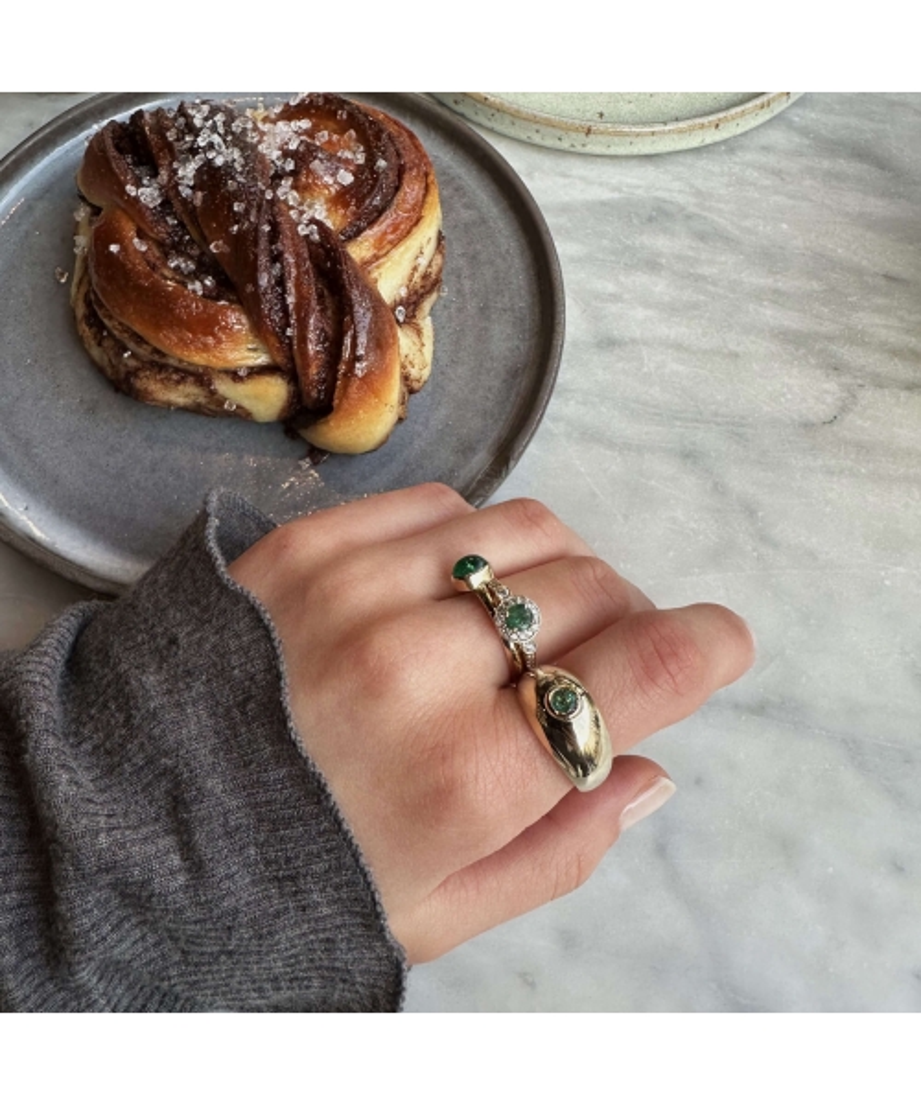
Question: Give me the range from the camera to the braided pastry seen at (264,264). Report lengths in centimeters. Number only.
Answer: 40.6

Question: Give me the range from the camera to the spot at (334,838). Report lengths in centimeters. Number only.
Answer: 33.1

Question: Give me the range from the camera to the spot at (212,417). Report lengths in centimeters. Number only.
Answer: 43.5

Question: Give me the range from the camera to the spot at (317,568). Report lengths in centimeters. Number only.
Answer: 36.5

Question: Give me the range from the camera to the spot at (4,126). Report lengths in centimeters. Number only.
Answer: 50.5

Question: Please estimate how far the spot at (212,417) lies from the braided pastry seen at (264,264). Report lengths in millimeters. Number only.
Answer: 51

